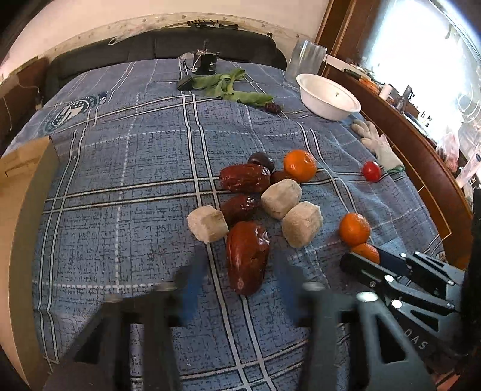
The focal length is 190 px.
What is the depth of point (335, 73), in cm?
74.2
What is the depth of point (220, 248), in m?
0.131
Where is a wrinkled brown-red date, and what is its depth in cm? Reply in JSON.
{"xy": [248, 241], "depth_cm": 10.9}
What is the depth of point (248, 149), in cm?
20.2
